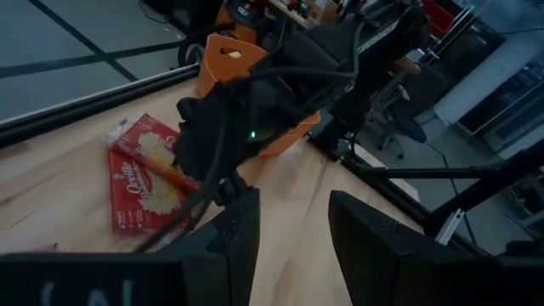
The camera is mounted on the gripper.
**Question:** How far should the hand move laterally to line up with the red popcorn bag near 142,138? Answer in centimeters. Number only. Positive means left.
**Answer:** 21.3

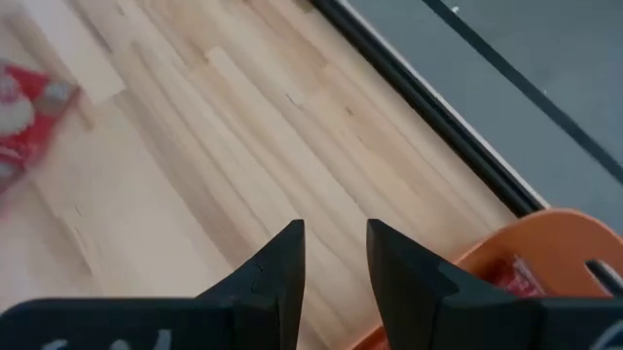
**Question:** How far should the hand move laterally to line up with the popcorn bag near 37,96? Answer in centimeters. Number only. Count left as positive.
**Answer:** 31.9

